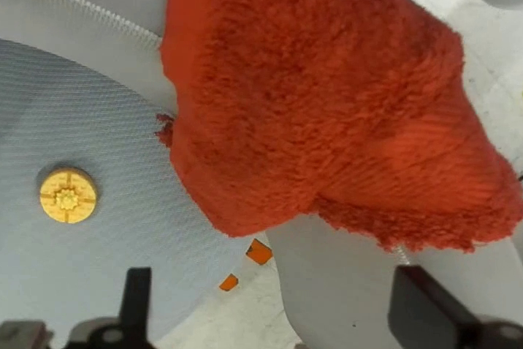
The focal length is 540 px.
Would the yellow disc make it through a 30 mm-wide passage? Reply YES or NO.

NO

What depth would a depth sensor at the camera report for the yellow disc?

About 671 mm

